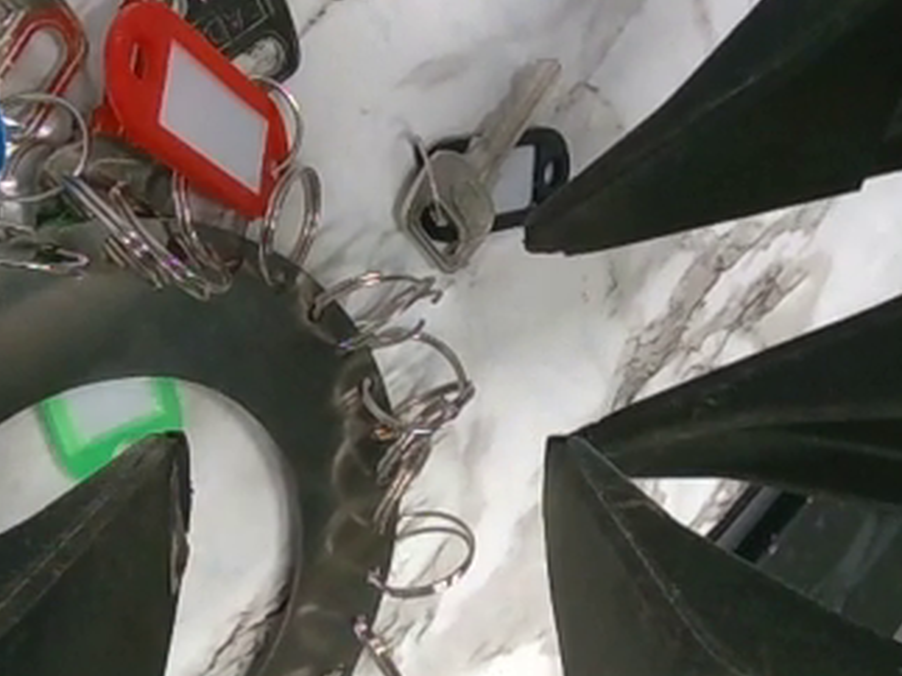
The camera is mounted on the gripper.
Operator: To tow the green tag at (96, 423) closer to the centre of the photo, which side of it should the rope be tied to, right or left?
Robot: Right.
Operator: Suppose the red-tagged key at (182, 101) moved straight down the image without any sideways drift. Would it end up in the left half of the frame?
Robot: Yes.
Operator: If a level laser beam moves upward across the image from its bottom, which of the red-tagged key at (182, 101) or the green tag at (96, 423) does it cross first?
Robot: The green tag.
Operator: If one sentence says the green tag at (96, 423) is not left of centre and another says the green tag at (96, 423) is not right of centre, which sentence is correct, the first or the second?
Robot: The second.
